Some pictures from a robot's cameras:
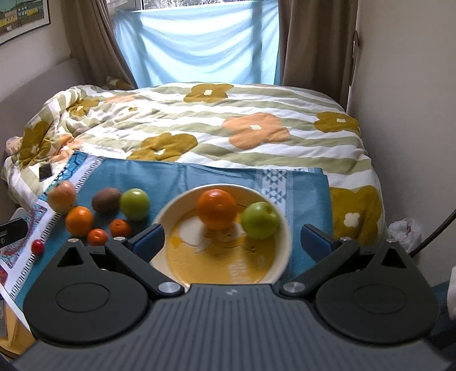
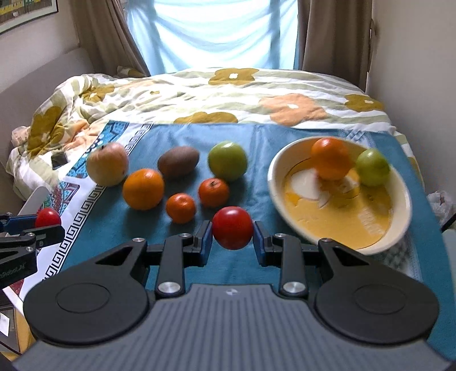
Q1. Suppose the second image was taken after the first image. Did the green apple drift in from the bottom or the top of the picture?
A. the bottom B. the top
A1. A. the bottom

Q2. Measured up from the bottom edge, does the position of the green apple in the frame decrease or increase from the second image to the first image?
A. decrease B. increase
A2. A. decrease

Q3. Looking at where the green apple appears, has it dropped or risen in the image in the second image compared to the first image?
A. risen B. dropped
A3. A. risen

